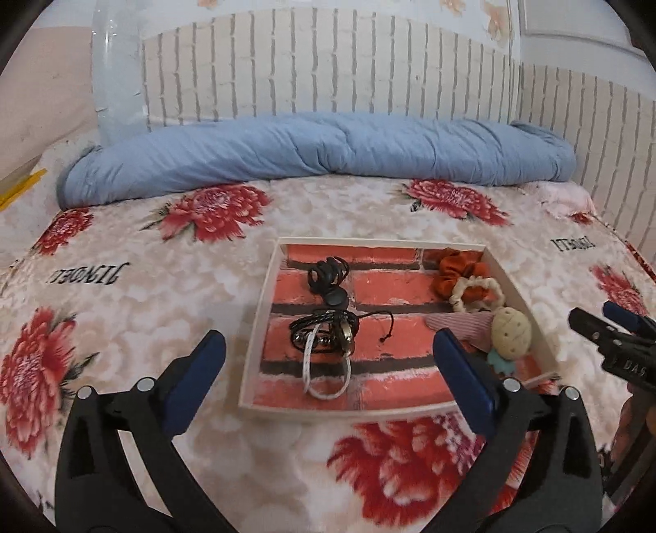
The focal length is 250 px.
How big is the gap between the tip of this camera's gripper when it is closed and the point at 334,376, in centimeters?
11.9

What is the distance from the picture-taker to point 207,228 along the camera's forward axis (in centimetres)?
43.4

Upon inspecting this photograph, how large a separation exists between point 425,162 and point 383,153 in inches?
5.04

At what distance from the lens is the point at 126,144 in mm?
566

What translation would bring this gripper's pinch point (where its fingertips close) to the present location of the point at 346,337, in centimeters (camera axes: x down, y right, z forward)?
(3.1, 1.7, 8.3)

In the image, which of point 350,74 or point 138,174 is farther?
point 350,74

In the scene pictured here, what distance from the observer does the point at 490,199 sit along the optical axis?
0.609 m

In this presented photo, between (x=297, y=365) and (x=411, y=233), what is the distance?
11.85 inches

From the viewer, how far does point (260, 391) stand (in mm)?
206

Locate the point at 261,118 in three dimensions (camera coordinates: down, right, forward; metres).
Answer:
(-0.477, -0.221, 0.733)

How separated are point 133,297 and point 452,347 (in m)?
0.382

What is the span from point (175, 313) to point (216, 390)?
12.3 centimetres

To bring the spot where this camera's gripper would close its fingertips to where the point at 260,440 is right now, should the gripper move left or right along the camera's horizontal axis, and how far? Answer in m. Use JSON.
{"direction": "left", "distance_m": 0.056}

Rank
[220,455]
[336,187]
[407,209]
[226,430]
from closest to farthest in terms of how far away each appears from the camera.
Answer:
[220,455]
[226,430]
[407,209]
[336,187]

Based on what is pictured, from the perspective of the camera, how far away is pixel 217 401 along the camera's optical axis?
0.191 meters

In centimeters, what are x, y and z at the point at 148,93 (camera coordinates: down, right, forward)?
(-71.5, -76.5, 69.0)

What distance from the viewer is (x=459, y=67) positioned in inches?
31.33

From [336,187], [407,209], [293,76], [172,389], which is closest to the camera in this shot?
[172,389]

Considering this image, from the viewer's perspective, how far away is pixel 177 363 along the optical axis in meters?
0.078

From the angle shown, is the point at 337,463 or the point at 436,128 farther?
the point at 436,128

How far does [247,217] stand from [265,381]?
34.3 cm

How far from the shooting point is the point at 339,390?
21.1cm

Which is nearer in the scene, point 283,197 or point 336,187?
point 283,197

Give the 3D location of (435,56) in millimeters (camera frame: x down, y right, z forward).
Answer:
(-904, 474, 770)

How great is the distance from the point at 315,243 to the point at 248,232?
0.144 meters

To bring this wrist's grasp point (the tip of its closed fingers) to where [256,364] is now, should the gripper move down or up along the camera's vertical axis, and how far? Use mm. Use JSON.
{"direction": "down", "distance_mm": 63}

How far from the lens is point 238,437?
0.167 m
